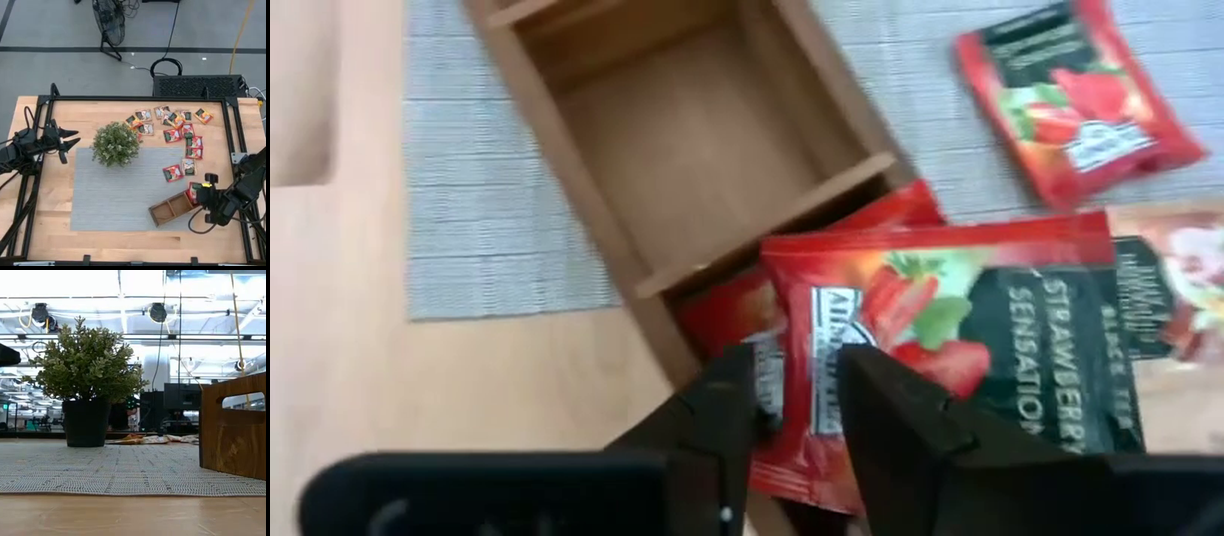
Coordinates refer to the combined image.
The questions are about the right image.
The lateral shift required before the jaws line up with the red strawberry tea sachet at pixel (949, 335) is 3.1 centimetres right.
